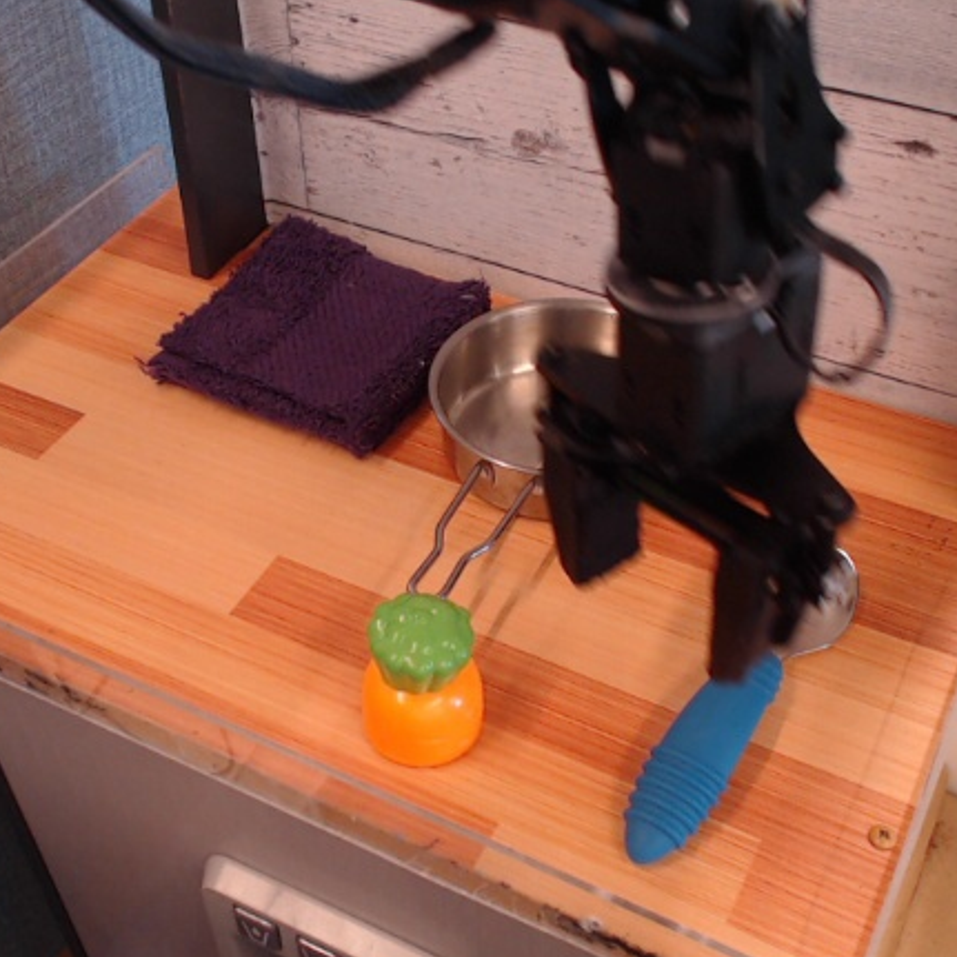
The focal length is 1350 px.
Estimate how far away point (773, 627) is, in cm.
36.4
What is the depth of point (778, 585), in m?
0.33
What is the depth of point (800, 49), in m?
0.27
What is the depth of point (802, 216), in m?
0.30
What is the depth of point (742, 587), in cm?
33.5
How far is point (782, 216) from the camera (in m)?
0.30
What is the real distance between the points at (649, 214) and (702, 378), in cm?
4.1
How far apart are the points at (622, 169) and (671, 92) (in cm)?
3.6
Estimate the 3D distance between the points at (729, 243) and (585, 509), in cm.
10.5
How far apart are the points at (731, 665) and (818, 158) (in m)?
0.13
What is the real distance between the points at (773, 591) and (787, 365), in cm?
5.7
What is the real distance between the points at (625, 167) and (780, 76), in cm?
4.1
